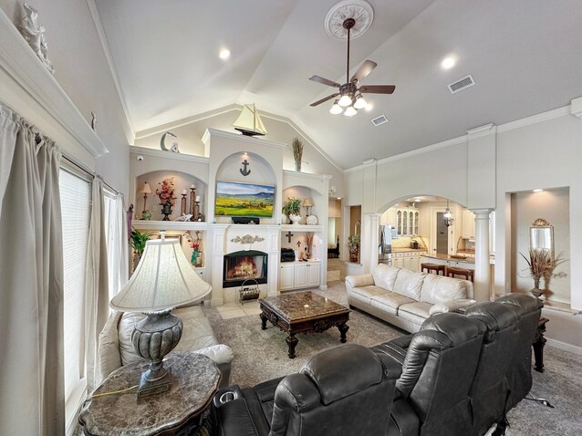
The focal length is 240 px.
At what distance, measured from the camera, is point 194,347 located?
8.10 feet

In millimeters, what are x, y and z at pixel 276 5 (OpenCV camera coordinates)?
(-175, -2613, 2944)

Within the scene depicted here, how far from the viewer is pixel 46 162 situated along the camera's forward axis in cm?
121

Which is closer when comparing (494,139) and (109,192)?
(109,192)

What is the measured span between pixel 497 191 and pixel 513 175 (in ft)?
1.09

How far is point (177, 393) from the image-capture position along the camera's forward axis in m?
1.29

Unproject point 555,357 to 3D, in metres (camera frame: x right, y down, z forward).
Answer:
(3.53, 1.86, 3.21)

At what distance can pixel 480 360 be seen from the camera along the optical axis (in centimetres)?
164

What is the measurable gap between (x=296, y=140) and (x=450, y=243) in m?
5.98

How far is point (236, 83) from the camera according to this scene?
488 centimetres

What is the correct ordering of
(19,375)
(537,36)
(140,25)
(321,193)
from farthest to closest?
1. (321,193)
2. (537,36)
3. (140,25)
4. (19,375)

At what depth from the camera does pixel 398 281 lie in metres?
4.43

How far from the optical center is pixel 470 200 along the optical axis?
183 inches

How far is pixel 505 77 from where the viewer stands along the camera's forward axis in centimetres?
351

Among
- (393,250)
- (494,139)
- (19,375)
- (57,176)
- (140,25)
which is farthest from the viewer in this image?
(393,250)

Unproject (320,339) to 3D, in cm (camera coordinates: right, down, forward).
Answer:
(44, 181, 357)

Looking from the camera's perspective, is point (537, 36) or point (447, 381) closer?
point (447, 381)

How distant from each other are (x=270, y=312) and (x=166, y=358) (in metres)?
2.16

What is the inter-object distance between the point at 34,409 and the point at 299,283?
5.43 metres

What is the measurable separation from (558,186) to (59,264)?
5.81 metres

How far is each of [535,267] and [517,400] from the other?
2.72 m

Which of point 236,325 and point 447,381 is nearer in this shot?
point 447,381

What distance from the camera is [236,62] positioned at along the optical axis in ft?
13.0
